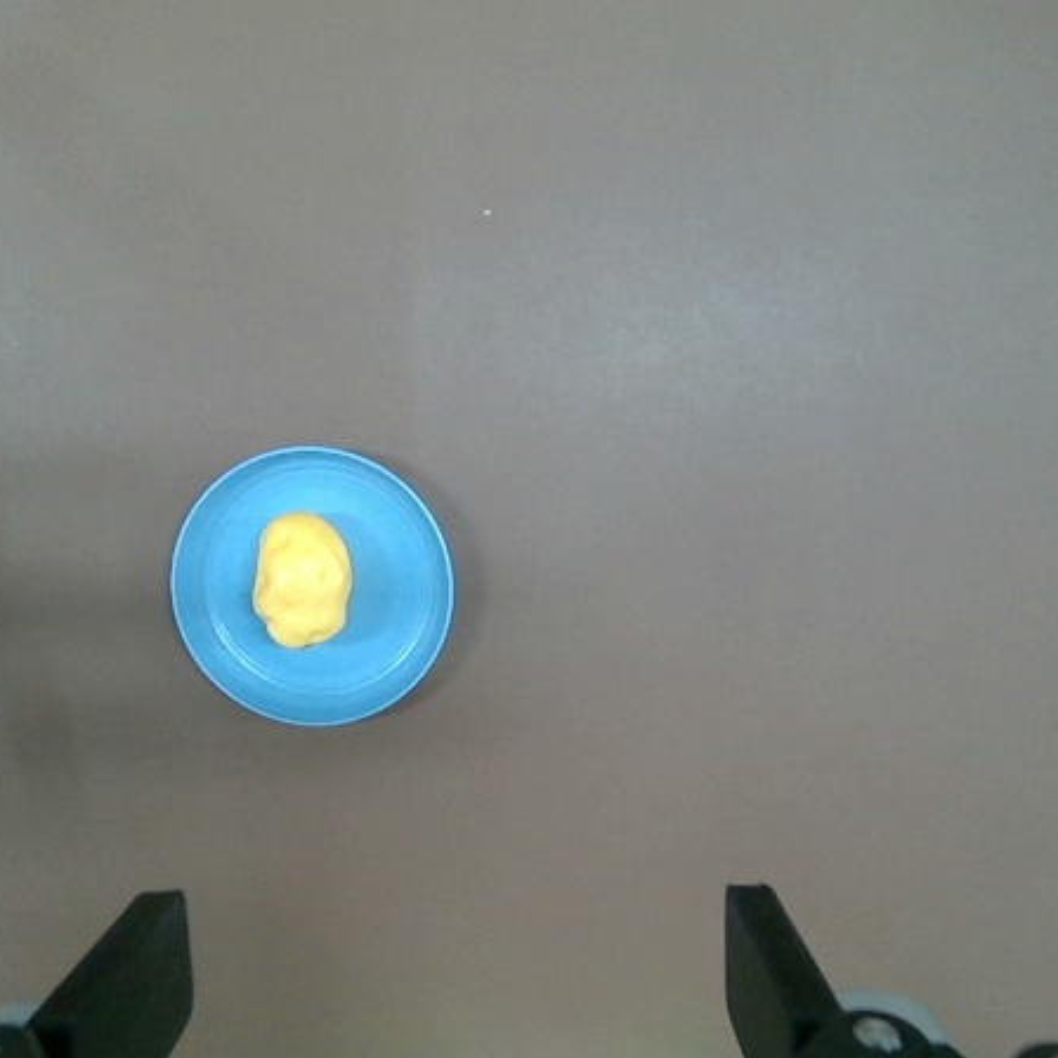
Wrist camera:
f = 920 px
### Thinking about their actual sizes, which is smaller, the lumpy yellow-orange potato or the plate near <367, 667>?
The lumpy yellow-orange potato.

### Looking through the camera, how would the plate near <367, 667> have to move, left/right, up/down and forward/back, to end up at the lumpy yellow-orange potato near <305, 579>? Use centimeters.
Left: 3.2 centimetres, up: 6.4 centimetres, back: 5.3 centimetres.

